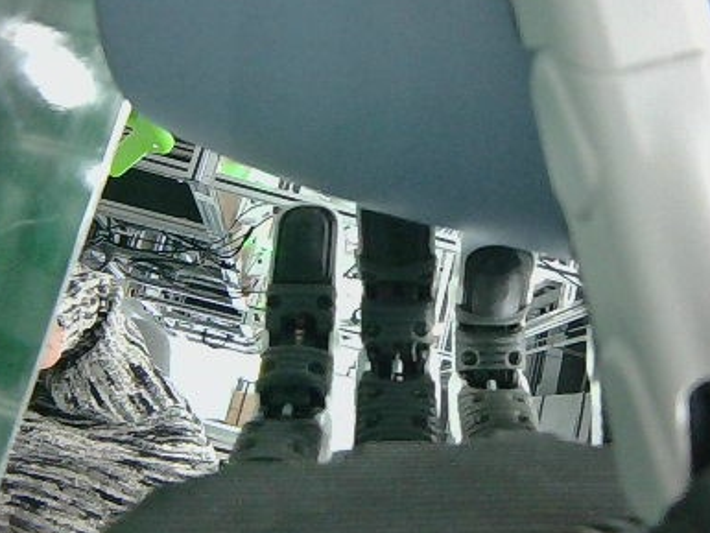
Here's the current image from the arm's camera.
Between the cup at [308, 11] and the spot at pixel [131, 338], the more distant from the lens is the spot at pixel [131, 338].
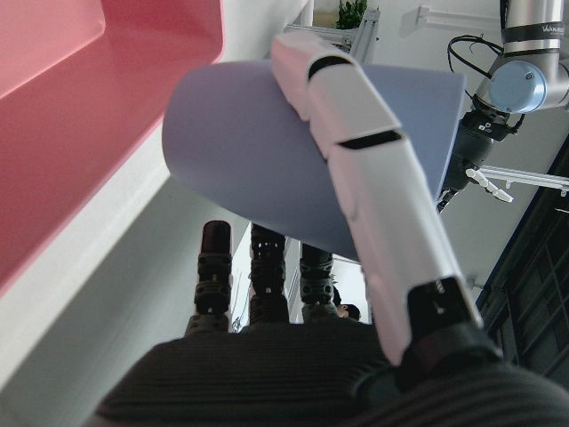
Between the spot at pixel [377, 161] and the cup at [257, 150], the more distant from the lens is the cup at [257, 150].
